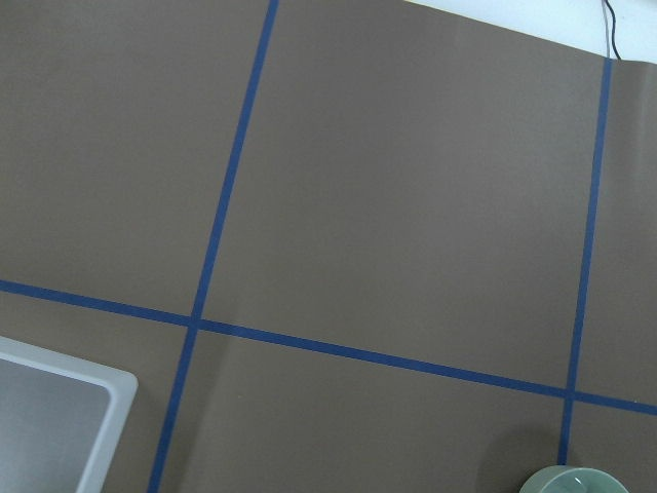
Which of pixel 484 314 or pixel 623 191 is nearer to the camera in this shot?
pixel 484 314

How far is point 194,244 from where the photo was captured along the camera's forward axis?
0.479 metres

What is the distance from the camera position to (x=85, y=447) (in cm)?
44.1

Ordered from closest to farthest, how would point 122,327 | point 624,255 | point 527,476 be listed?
point 122,327
point 527,476
point 624,255

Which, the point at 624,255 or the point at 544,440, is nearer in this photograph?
the point at 544,440

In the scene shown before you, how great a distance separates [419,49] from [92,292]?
1.414ft

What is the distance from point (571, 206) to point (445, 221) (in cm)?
15.0

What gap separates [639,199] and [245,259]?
45.2 cm

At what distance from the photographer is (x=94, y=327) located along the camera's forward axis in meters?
0.457

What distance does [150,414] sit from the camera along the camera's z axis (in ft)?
1.487

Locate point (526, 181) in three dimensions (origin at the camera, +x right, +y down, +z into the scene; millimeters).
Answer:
(220, -76, 534)

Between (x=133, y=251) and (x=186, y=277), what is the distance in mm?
57

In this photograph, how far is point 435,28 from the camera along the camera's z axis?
1.790ft

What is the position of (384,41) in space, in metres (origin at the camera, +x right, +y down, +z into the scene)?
(0.062, -0.233, 0.535)

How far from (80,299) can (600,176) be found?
57.2 centimetres

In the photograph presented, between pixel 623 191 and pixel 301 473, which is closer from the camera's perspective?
pixel 301 473

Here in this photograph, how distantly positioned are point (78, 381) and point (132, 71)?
313 mm

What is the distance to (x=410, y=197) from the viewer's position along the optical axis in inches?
20.25

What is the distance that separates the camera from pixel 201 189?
0.487 meters

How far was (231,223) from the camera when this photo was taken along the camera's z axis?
1.596ft

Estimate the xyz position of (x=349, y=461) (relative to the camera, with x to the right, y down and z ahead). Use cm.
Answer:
(2.0, 20.9, 47.1)

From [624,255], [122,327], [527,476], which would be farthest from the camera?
[624,255]

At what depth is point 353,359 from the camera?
1.590 ft
